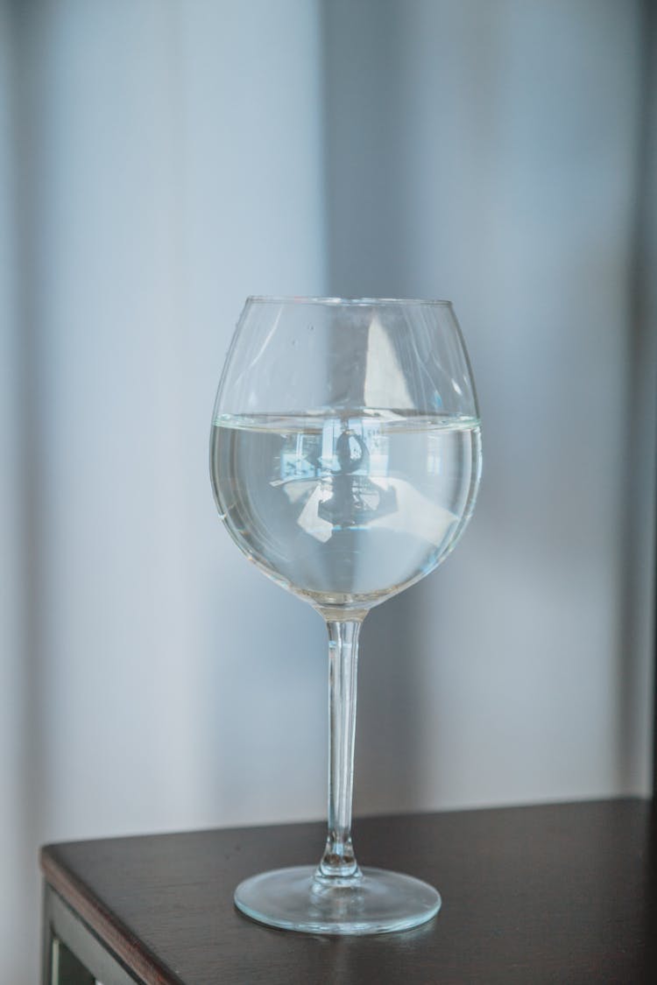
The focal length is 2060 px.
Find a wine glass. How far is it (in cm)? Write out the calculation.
Position in the image: (342, 524)
Edge pixels: (338, 932), (348, 302)
Size in pixels = √((348 − 338)² + (932 − 302)²) = 630 px
True size ≈ 21.0 cm
Depth = focal length × true size / size in pixels = 2060 × 21.0 / 630 = 68.7 cm
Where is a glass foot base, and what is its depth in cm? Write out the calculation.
Position in the image: (337, 901)
Edge pixels: (235, 899), (440, 905)
Size in pixels = √((440 − 235)² + (905 − 899)²) = 205 px
True size ≈ 7.1 cm
Depth = focal length × true size / size in pixels = 2060 × 7.1 / 205 = 71.3 cm
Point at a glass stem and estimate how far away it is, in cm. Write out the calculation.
Position in the image: (341, 749)
Edge pixels: (339, 877), (342, 622)
Size in pixels = √((342 − 339)² + (877 − 622)²) = 255 px
True size ≈ 8.9 cm
Depth = focal length × true size / size in pixels = 2060 × 8.9 / 255 = 71.9 cm
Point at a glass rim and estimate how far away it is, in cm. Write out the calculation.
Position in the image: (342, 300)
Edge pixels: (246, 299), (451, 302)
Size in pixels = √((451 − 246)² + (302 − 299)²) = 205 px
True size ≈ 6.8 cm
Depth = focal length × true size / size in pixels = 2060 × 6.8 / 205 = 68.3 cm
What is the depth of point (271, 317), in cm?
68.9
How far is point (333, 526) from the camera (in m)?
0.678
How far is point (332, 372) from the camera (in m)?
0.679
